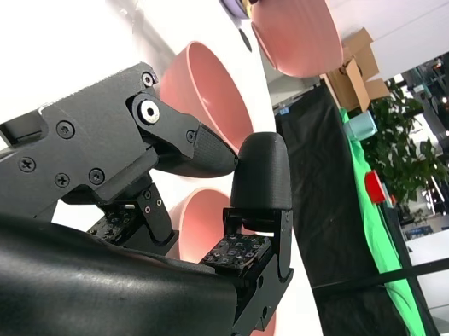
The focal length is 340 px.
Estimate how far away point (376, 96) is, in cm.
220.0
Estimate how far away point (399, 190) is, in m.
3.735
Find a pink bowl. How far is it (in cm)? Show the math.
Location: (295, 30)
Opposite edges: (257, 38), (340, 38)
Size in the image = 340 − 257 = 83 px
Actual size ≈ 8.2 cm
Depth = focal length × actual size / size in the image = 340 × 8.2 / 83 = 33.6 cm
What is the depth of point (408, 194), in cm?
386.2
